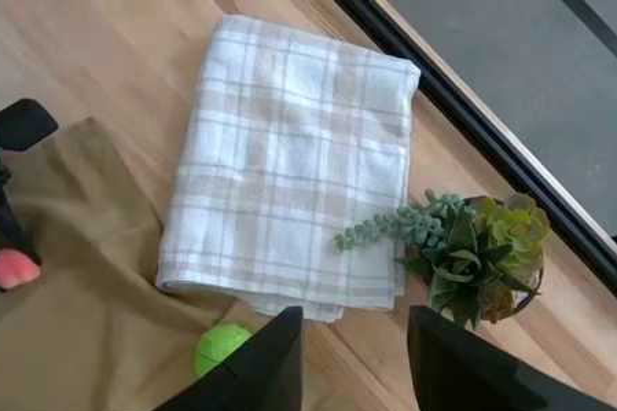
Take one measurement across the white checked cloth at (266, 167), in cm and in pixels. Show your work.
Actual span ≈ 20.0 cm
Edge pixels: (184, 149), (406, 200)
Apparent span = √((406 - 184)² + (200 - 149)²) = 228 px
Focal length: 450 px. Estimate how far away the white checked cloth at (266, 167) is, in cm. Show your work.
Depth = focal length · actual span / apparent span = 450 · 20.0 / 228 = 39.5 cm
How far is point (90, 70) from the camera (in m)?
0.394
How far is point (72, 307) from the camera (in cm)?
35.7
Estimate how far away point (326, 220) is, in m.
0.382
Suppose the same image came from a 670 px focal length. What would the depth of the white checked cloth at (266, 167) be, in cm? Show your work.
Depth = focal length · actual span / apparent span = 670 · 20.0 / 228 = 58.8 cm
